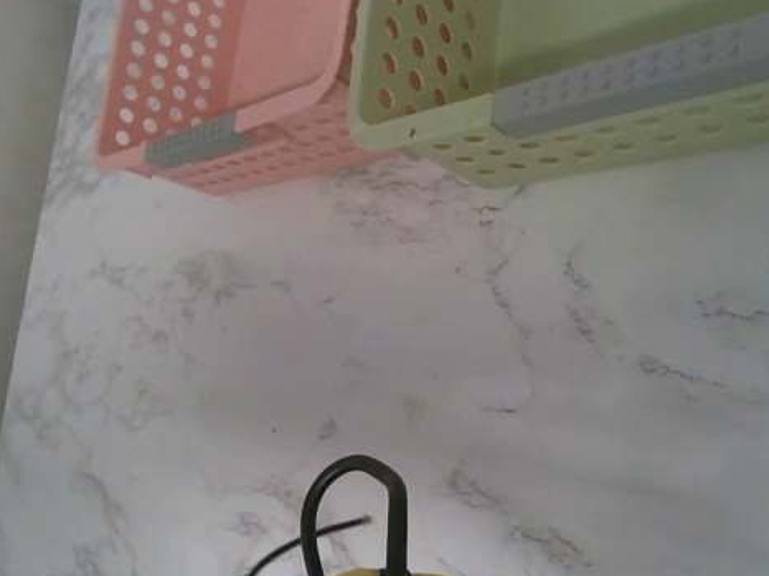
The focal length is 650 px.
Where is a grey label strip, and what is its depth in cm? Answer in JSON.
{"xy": [740, 55], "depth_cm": 15.4}
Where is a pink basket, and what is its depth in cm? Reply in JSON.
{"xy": [226, 98], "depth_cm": 44.9}
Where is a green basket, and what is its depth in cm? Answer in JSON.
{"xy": [467, 40], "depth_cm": 29.1}
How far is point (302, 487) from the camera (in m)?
0.349
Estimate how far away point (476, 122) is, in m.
0.204
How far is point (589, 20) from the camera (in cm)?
27.5
